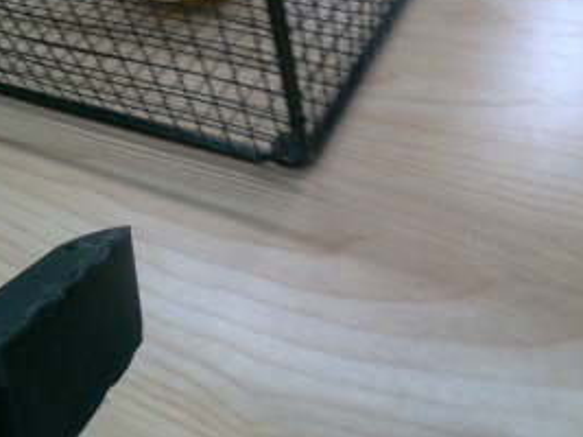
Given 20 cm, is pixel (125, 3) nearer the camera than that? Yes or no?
No
